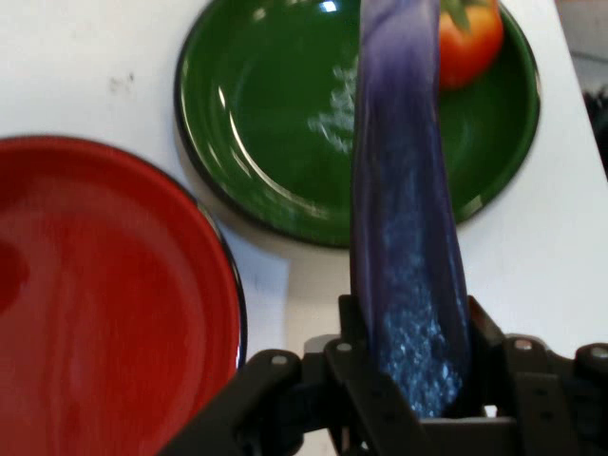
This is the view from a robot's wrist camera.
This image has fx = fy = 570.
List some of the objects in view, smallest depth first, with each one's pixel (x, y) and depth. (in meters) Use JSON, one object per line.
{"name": "red plate", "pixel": [122, 307], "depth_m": 0.337}
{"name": "red tomato", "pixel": [465, 53], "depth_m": 0.341}
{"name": "green plate", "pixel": [264, 89], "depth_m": 0.386}

